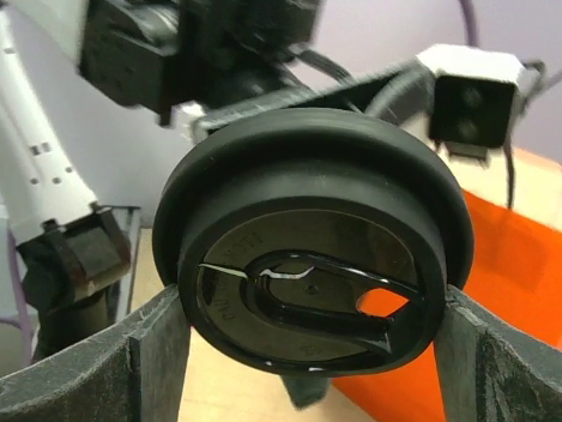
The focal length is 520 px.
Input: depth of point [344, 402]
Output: Approx. 51.5 cm.
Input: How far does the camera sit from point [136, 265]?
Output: Approx. 69.1 cm.
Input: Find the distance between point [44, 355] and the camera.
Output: Approx. 50.9 cm.
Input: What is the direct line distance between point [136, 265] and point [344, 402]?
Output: Approx. 33.2 cm.
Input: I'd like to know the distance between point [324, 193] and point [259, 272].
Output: Approx. 3.0 cm.
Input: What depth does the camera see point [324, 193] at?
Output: Approx. 11.3 cm.
